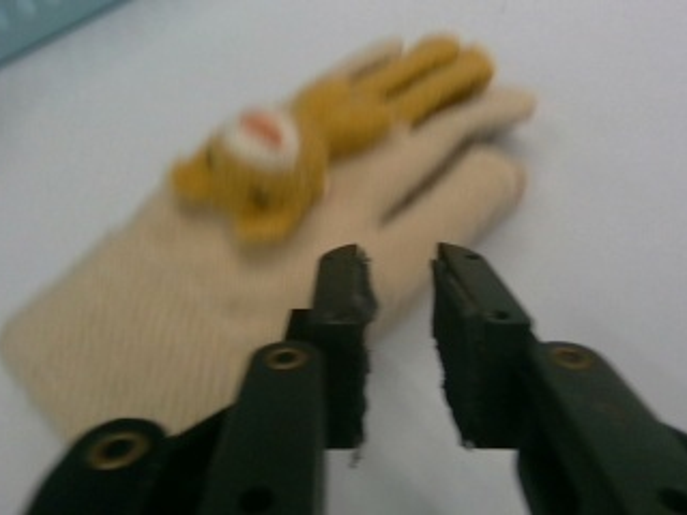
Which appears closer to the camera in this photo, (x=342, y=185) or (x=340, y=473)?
(x=340, y=473)

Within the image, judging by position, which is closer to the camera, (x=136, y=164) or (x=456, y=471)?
(x=456, y=471)

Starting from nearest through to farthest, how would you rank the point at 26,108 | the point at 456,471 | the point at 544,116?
1. the point at 456,471
2. the point at 544,116
3. the point at 26,108

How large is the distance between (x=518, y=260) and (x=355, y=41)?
15.1 cm

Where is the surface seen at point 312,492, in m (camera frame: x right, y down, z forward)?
(-0.003, 0.025, 0.050)

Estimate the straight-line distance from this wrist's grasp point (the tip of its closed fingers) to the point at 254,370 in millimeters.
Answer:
51

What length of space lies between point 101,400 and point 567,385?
0.145 meters

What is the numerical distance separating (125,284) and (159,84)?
0.125 metres

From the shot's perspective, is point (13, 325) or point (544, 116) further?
point (544, 116)

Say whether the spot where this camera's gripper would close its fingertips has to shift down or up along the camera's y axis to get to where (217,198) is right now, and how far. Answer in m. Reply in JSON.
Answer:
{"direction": "up", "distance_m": 0.027}

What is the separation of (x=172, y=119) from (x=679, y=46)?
25.0 centimetres

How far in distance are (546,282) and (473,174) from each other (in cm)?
4.7

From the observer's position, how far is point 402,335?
16.0 centimetres

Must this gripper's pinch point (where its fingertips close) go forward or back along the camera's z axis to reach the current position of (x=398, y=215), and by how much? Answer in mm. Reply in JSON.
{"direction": "forward", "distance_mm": 55}

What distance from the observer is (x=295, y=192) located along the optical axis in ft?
0.521

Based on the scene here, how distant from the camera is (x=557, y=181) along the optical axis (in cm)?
18.8

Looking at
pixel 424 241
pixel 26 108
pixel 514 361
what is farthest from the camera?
pixel 26 108

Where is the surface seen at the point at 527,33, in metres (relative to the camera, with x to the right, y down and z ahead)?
(0.095, -0.116, 0.237)

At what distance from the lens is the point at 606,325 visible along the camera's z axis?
15.5cm

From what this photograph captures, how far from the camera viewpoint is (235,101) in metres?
0.234

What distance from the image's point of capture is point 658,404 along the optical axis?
0.455ft

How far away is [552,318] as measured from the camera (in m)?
0.158

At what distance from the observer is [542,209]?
0.182m

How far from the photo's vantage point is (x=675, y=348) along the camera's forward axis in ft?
0.484

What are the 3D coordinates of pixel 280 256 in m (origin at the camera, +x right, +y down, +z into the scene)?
(-0.022, 0.000, 0.161)

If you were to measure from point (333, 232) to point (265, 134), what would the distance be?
4.1cm

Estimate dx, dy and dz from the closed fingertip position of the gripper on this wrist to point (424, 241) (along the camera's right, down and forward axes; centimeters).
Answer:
(1.5, -1.2, 4.7)
